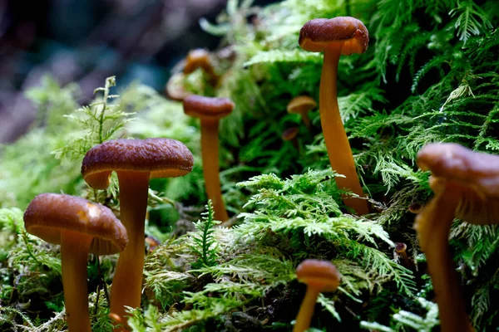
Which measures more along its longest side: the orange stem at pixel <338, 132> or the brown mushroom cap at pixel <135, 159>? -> bigger is the orange stem
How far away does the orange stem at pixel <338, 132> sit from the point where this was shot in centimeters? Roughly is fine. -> The orange stem at pixel <338, 132> sits about 16 centimetres away.
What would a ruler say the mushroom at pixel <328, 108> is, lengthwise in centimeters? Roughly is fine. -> around 6 centimetres
